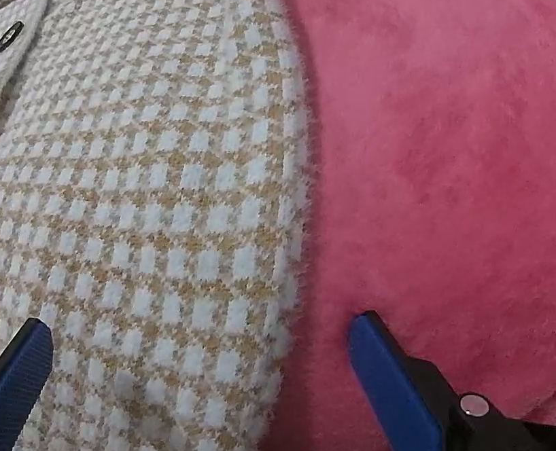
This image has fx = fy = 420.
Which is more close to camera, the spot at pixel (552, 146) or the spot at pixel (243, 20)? spot at pixel (552, 146)
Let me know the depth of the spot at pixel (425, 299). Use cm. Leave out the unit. 11.2
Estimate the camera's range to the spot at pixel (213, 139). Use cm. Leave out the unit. 13.6
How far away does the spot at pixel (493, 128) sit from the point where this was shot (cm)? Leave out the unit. 12.0
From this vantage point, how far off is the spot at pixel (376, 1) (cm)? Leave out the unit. 16.1
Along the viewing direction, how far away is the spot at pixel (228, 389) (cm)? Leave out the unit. 11.4
